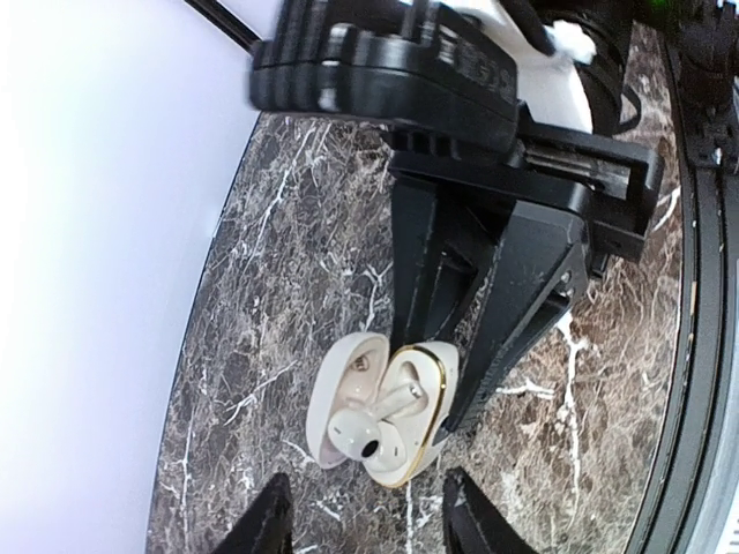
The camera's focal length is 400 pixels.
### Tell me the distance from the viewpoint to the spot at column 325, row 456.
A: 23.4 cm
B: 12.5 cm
B

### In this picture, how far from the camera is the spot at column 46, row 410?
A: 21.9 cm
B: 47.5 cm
B

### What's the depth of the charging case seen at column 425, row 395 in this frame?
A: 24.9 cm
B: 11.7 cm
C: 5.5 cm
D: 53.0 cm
B

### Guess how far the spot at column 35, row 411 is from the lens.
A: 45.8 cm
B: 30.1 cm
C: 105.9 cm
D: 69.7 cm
A

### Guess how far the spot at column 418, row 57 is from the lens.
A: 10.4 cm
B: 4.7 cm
B

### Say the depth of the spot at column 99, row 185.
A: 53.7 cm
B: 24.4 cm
A

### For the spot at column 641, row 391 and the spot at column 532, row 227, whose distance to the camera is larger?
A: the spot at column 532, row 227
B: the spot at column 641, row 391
B

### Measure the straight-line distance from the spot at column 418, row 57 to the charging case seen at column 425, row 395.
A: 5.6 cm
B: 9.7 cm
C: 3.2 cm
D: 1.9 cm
B

